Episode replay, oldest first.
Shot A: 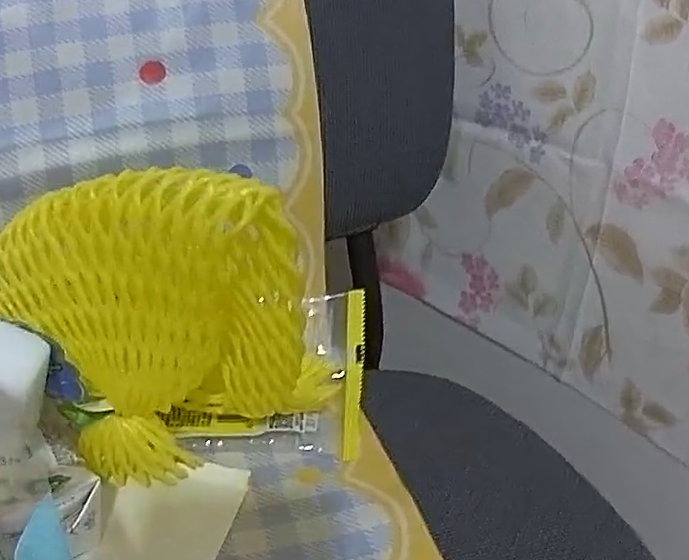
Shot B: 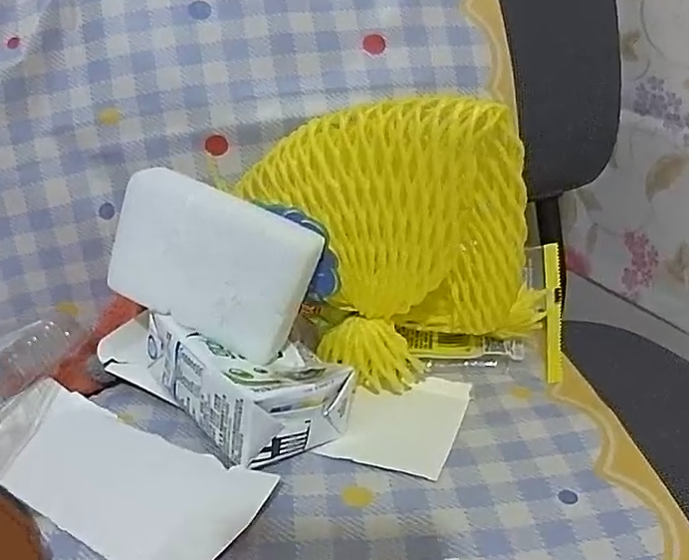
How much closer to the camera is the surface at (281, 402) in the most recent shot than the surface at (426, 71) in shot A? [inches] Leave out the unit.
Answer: 4.7
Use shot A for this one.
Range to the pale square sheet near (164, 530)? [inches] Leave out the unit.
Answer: 10.3
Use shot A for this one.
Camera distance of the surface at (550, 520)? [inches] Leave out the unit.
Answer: 10.8
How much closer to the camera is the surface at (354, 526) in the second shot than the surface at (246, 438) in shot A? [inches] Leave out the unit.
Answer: 3.0
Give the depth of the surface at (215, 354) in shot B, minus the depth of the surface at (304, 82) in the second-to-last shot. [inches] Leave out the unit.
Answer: -2.7
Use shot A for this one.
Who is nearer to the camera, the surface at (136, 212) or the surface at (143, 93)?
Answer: surface at (136, 212)
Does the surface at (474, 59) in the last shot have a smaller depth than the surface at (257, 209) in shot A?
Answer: no
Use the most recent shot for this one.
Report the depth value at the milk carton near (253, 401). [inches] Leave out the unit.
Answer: 10.2
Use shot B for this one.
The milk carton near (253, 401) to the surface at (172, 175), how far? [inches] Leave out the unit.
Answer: 5.0
